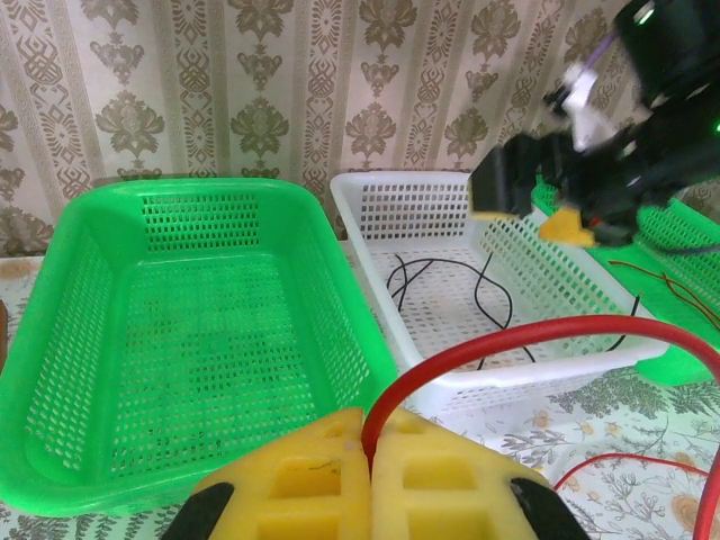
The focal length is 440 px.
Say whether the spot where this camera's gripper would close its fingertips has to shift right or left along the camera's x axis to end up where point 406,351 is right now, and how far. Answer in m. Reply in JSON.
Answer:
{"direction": "right", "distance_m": 0.032}

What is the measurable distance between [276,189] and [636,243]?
0.605 m

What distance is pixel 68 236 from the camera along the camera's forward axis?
0.411 metres

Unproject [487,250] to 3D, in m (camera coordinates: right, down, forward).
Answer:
(0.180, -0.030, 0.636)

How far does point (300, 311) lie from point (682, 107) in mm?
382

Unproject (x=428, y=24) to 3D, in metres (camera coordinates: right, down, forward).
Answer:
(0.075, -0.288, 0.508)

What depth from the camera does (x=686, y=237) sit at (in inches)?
25.69

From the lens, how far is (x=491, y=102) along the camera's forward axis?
0.595 meters

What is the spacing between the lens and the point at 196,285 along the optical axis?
51.7 centimetres

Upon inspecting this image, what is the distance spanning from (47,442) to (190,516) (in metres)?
0.315

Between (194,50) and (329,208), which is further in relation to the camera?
(329,208)

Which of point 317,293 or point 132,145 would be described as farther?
point 132,145

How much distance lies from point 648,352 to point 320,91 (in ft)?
1.441

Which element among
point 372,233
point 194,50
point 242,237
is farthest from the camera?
point 372,233

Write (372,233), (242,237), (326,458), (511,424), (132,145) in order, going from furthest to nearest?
1. (372,233)
2. (242,237)
3. (132,145)
4. (511,424)
5. (326,458)

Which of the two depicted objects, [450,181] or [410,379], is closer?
[410,379]

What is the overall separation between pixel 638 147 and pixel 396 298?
1.022ft

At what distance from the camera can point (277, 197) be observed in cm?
54.5

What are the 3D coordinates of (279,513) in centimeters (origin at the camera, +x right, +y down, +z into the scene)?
(-1.2, 3.3, 6.0)

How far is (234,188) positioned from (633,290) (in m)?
0.574

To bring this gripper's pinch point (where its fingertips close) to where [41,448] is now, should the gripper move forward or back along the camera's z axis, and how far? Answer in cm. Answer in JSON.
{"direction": "forward", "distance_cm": 18.8}

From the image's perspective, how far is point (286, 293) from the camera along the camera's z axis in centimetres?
52.8

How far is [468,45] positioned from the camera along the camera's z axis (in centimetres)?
53.8

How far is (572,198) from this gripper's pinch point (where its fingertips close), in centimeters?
30.2

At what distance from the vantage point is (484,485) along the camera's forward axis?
6.3 cm

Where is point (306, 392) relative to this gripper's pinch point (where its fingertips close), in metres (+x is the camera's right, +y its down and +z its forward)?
(-0.057, 0.082, 0.328)

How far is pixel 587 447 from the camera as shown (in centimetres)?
42.0
